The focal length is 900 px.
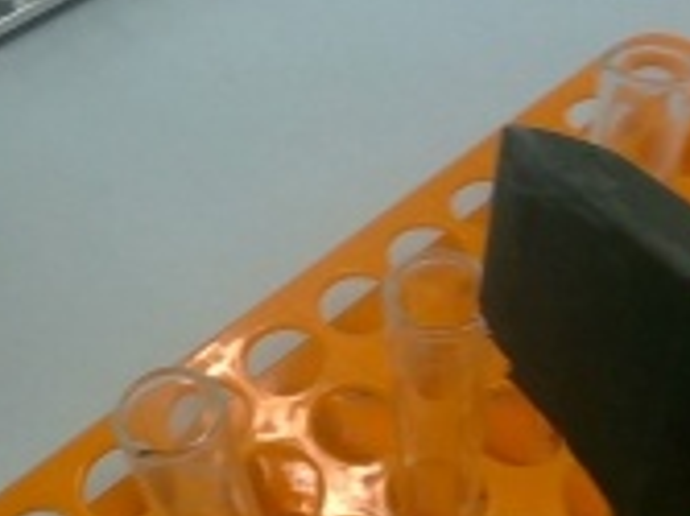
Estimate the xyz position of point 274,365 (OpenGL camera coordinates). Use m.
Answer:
(-0.017, -0.025, -0.211)

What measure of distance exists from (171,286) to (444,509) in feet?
0.454

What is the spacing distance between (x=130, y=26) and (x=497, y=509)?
0.280 m

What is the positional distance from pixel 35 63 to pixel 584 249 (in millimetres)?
330

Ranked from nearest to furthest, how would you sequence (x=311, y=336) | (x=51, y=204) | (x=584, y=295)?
(x=584, y=295), (x=311, y=336), (x=51, y=204)

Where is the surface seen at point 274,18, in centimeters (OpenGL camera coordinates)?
(-3.1, 10.2, -38.0)

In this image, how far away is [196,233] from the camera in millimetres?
299

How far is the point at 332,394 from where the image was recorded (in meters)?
0.199

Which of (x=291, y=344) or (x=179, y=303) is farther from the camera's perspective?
(x=179, y=303)

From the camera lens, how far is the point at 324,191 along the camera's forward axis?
12.15 inches

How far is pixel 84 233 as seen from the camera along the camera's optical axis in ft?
0.988

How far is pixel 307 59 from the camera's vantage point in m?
0.358

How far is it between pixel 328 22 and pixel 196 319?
6.23 inches

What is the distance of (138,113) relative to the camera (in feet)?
1.125

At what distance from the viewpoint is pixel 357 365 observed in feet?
0.664

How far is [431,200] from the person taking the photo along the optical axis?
23.6 centimetres

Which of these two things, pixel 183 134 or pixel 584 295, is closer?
pixel 584 295

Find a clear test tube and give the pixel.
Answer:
[435, 365]
